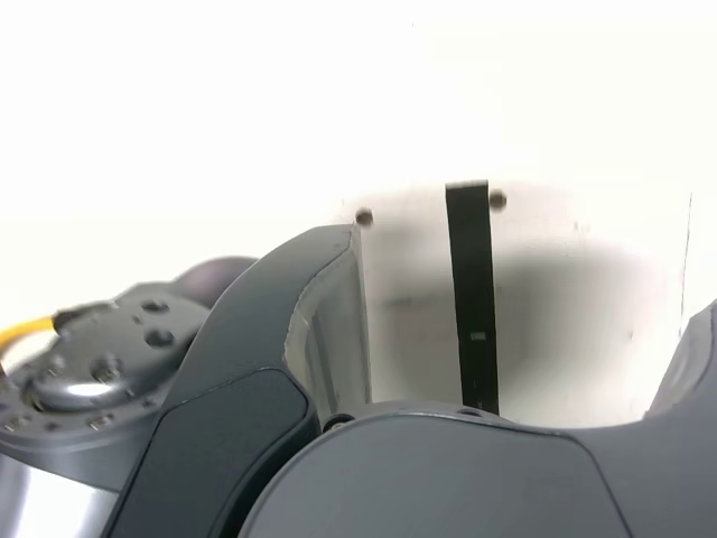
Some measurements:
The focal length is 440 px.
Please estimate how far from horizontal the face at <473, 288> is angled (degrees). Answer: 0
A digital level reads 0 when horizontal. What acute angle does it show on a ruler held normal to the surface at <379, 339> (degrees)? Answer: 90
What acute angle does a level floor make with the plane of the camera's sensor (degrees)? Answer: 19
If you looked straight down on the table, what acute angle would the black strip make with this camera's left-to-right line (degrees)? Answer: 82
